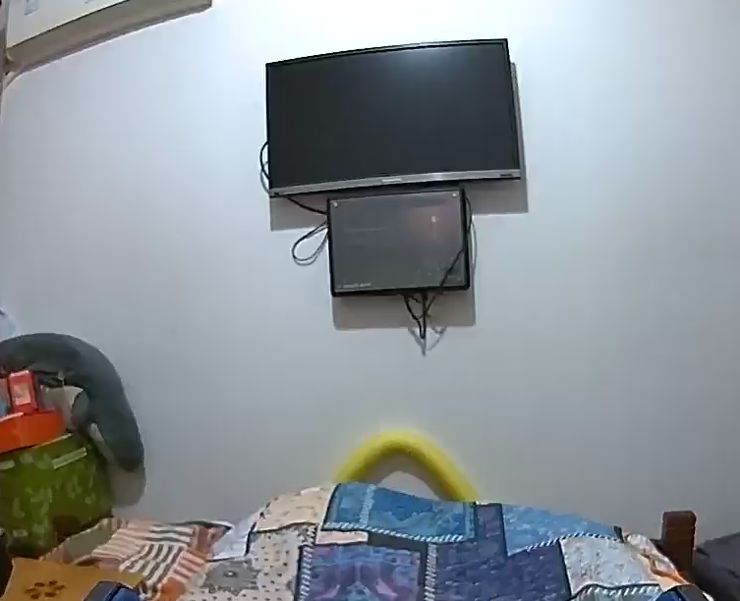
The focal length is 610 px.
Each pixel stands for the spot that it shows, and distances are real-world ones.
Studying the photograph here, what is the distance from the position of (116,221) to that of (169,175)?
0.791 ft

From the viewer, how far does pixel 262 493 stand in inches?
71.97

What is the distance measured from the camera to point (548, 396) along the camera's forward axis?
169.8cm

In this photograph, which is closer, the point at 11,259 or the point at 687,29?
the point at 687,29

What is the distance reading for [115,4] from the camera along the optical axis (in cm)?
179.8

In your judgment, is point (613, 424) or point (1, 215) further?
point (1, 215)

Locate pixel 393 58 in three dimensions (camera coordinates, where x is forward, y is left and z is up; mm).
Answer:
(1707, -63, 727)

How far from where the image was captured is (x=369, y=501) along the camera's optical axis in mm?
1020

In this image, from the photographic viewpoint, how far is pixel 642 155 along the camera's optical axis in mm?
1660

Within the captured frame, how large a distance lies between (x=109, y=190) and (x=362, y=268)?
93.9 cm

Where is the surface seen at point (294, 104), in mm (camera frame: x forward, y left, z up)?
(1750, 225, 594)

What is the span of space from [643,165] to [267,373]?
1299 millimetres

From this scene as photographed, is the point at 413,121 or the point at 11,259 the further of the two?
the point at 11,259

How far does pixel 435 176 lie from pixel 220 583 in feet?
4.01

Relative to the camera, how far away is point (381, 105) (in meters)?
1.71

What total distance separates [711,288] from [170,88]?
1.83 metres

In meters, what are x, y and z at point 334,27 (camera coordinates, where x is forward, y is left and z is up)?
(1.805, 0.116, 0.885)

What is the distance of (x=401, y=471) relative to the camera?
1.75m

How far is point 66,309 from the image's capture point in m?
1.94

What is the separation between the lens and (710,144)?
162.5 cm

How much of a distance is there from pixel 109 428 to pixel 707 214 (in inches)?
77.33
